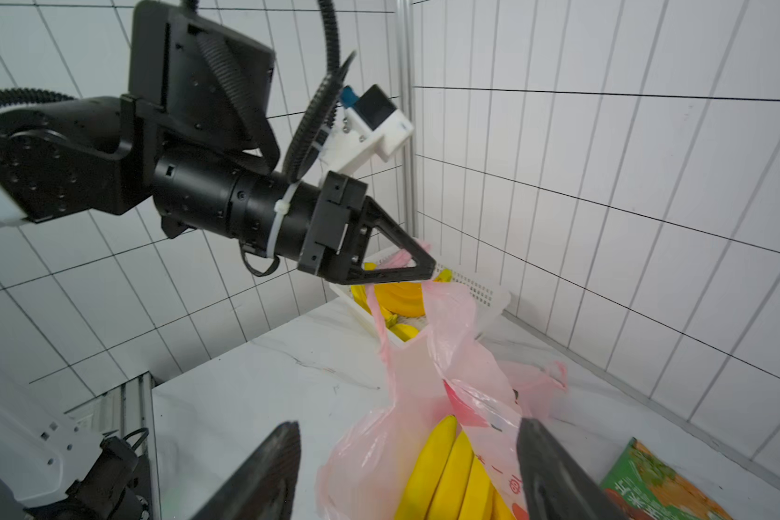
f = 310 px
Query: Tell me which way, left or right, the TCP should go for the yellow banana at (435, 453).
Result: Right
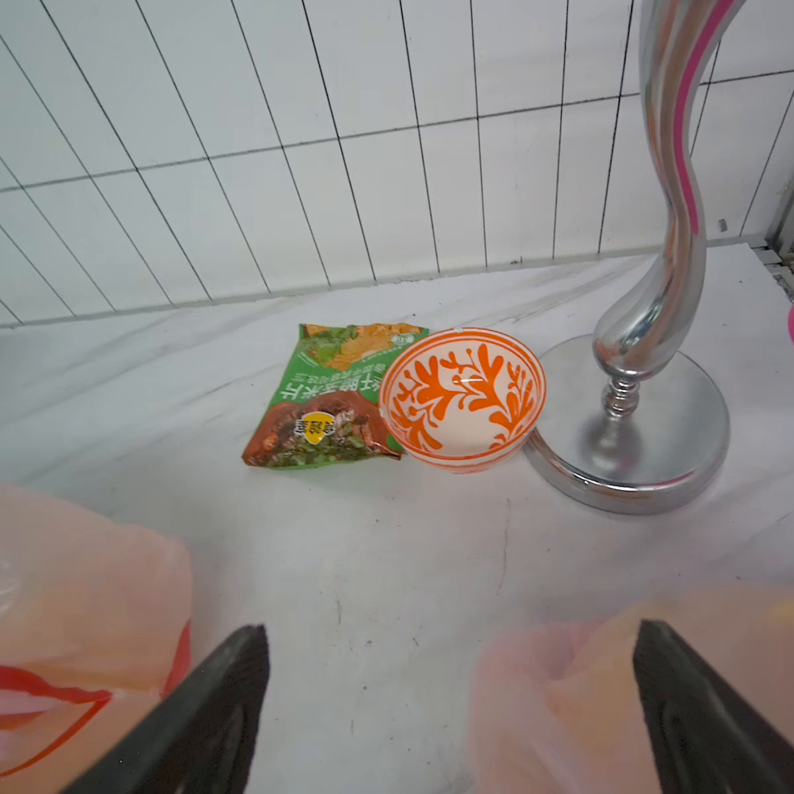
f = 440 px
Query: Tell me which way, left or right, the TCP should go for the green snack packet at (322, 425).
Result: Left
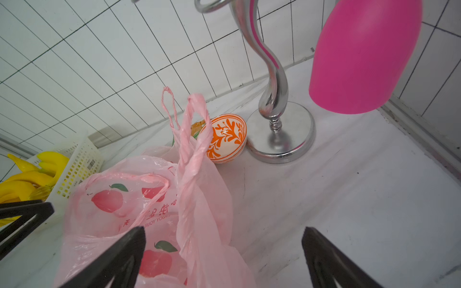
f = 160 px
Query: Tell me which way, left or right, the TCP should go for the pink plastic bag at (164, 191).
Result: Left
